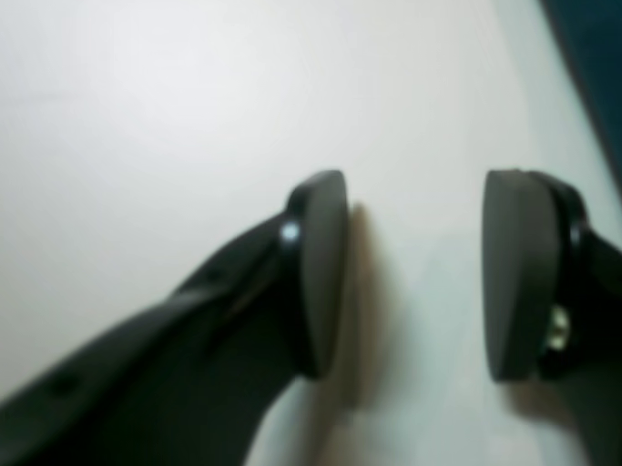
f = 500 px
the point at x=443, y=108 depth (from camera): 11.8 cm
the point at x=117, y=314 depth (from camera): 12.3 cm
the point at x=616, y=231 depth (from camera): 10.9 cm
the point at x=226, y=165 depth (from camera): 12.3 cm
